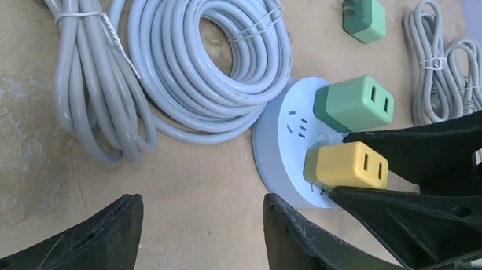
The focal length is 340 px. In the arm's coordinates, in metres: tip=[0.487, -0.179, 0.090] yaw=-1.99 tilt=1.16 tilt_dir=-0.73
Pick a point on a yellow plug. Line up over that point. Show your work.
Yellow plug: at (345, 164)
Spot straight below the gripper: (137, 207)
Offset right in the image ~ 0.117 m
Offset up in the image ~ 0.029 m
Image right, in the arm's axes = (cos(yaw), sin(yaw)) = (cos(-1.99), sin(-1.99)) = (-0.407, -0.913)
Image up, in the arm's axes = (-sin(yaw), cos(yaw)) = (0.913, -0.407)
Move = offset right * image right + offset up * image up = 0.117 * (-0.407, -0.913) + 0.029 * (0.913, -0.407) = (-0.021, -0.119) m
Target = tip + move = (0.487, -0.179) + (-0.021, -0.119) = (0.466, -0.298) m
Distance to move = sqrt((-0.021)**2 + (-0.119)**2) = 0.121 m
Lined up before the move (within 0.02 m)? 0.121 >= 0.02, so no
